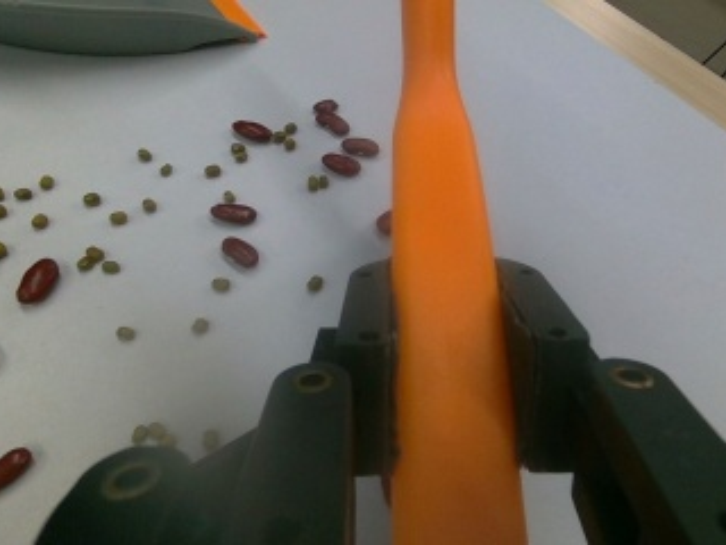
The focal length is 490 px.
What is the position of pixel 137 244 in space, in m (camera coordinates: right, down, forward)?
(-0.077, -0.010, 0.174)

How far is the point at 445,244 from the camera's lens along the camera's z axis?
90mm

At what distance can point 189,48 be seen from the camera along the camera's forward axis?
0.24 m

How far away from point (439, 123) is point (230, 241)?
9.4 cm

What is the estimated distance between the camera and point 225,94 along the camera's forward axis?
223 millimetres

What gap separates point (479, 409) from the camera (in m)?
0.08

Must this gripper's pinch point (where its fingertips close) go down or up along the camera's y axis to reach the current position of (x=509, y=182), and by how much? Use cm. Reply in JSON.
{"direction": "up", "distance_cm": 4.6}

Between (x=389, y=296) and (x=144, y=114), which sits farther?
(x=144, y=114)

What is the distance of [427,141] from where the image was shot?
0.337ft

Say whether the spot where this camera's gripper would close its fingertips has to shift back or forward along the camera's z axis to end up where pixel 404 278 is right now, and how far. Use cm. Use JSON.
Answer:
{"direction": "back", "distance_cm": 2.1}

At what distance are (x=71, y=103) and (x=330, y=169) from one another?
0.11m

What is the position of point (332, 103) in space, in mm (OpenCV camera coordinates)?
(-13, -76, 224)

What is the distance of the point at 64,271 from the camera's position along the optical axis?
16.5 cm

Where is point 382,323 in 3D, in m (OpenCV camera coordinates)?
(0.003, 0.008, 0.080)

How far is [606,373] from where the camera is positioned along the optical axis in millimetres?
68

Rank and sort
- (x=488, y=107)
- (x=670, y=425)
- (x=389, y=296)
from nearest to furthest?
(x=670, y=425)
(x=389, y=296)
(x=488, y=107)

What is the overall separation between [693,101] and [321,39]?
245 mm

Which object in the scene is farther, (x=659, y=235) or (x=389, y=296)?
(x=659, y=235)

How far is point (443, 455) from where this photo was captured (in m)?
0.08

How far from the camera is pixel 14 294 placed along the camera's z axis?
0.520 feet

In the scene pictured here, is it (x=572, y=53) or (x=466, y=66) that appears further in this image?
(x=572, y=53)

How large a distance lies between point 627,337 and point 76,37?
0.26 m

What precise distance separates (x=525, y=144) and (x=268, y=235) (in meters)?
0.13

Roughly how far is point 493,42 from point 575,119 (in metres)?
0.07

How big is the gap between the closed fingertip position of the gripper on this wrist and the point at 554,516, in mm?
80

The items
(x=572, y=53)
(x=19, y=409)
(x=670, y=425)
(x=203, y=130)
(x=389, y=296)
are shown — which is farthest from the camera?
(x=572, y=53)

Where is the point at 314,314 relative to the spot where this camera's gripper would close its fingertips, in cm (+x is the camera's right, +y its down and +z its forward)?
(-3.2, 0.8, 5.5)
